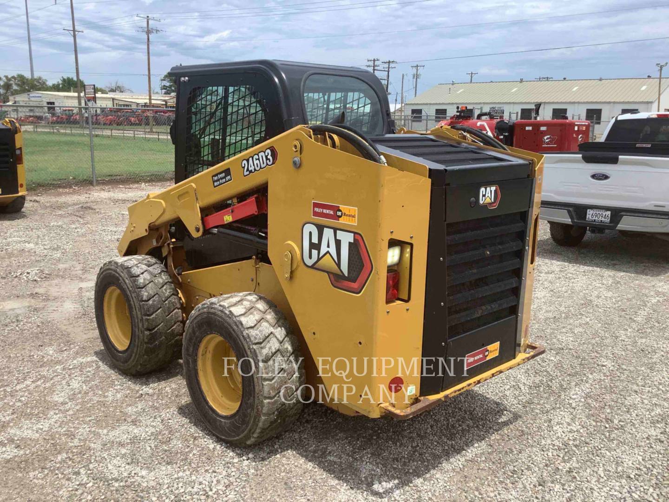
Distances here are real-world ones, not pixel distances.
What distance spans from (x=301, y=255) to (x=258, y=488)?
1.26m

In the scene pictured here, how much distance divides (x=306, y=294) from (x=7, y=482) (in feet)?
6.25

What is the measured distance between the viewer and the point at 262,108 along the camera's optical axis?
3.82 m

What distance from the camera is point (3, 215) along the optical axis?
11.1m

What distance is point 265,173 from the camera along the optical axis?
11.3 ft

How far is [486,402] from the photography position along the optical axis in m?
4.19

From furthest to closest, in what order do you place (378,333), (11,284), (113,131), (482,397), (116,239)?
(113,131) > (116,239) > (11,284) > (482,397) > (378,333)

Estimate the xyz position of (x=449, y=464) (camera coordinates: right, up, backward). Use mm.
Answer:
(664, -1234, -3402)

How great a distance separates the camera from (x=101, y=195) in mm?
13828

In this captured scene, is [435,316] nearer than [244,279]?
Yes

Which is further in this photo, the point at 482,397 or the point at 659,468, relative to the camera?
the point at 482,397

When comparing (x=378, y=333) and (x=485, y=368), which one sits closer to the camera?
(x=378, y=333)

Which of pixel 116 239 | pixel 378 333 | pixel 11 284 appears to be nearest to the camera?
pixel 378 333

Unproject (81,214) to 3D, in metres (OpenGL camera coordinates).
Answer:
(-4.88, 0.70, -11.36)

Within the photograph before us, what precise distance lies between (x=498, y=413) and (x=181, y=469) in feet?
6.97

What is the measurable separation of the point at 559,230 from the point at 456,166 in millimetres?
6902

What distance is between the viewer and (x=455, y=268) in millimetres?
3256

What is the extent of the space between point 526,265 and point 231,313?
183 cm

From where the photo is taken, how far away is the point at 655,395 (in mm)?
4383

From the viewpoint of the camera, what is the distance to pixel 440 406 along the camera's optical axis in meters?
4.12

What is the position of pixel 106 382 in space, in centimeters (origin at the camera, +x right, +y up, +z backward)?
(-170, -98, -439)

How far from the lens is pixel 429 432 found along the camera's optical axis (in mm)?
3756

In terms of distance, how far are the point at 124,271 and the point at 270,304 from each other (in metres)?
1.46
